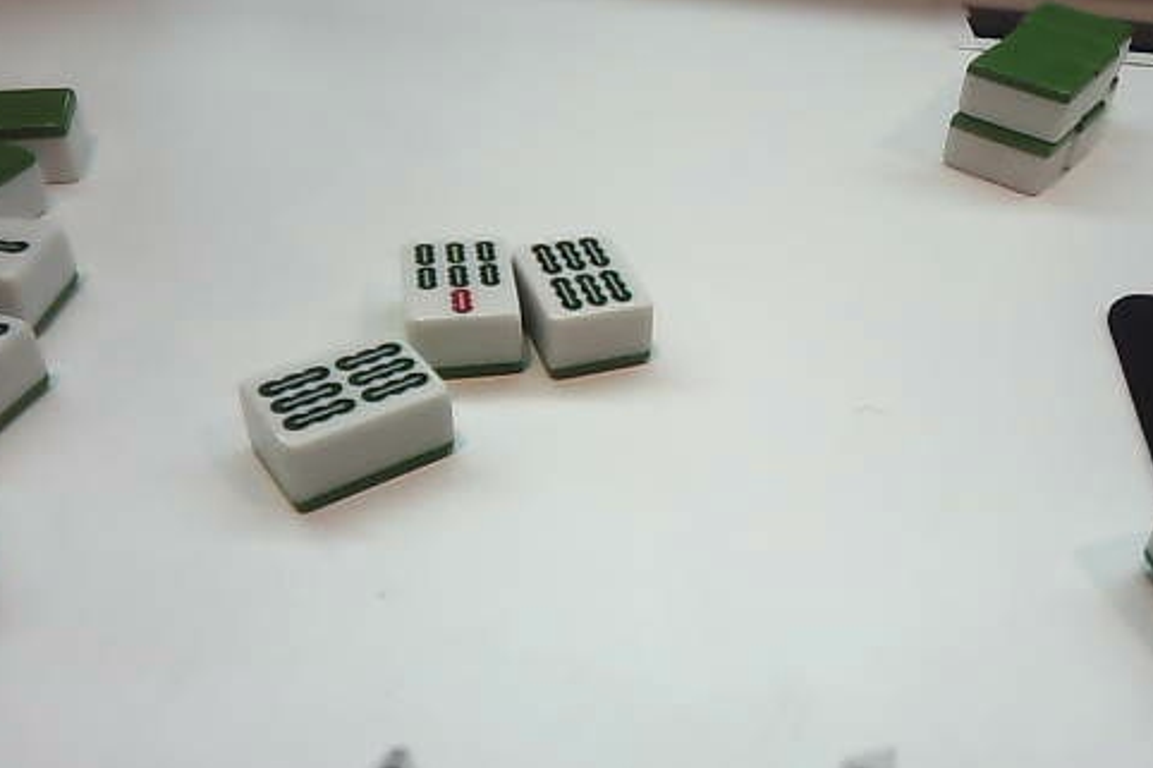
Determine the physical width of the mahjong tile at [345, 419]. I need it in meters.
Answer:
0.047
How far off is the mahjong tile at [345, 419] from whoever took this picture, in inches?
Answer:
10.5
